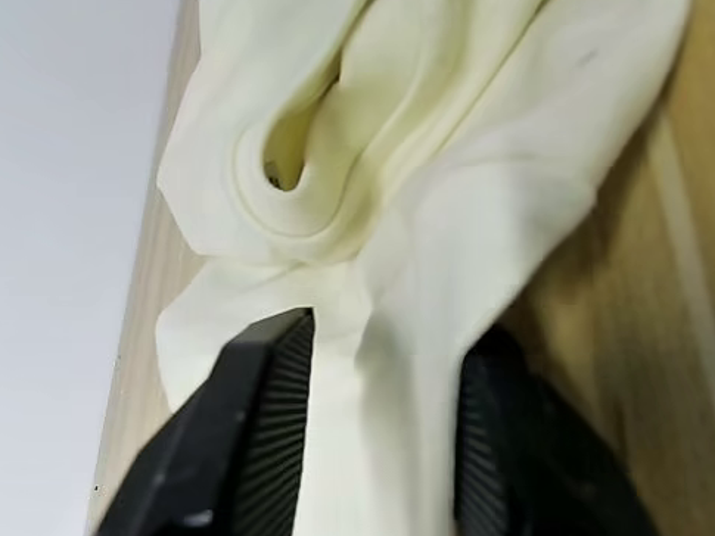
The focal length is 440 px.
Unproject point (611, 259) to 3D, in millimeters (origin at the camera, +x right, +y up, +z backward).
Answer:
(48, 2, -85)

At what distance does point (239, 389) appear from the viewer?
0.214ft

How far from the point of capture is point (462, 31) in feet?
0.329

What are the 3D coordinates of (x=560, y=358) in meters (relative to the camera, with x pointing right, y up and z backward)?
(0.041, -0.018, -0.090)

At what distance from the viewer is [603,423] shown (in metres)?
0.083

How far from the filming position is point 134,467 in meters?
0.061

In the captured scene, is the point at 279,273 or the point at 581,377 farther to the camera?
the point at 279,273

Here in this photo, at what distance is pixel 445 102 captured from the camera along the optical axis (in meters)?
0.107

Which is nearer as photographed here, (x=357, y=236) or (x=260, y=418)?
(x=260, y=418)

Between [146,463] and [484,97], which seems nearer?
[146,463]

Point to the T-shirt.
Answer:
(369, 370)

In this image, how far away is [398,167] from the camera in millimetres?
118

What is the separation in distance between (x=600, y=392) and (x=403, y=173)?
67 mm

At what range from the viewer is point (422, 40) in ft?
0.340

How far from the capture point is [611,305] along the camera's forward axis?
0.277 ft

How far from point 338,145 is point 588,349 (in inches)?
3.20

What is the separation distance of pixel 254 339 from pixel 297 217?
0.060m
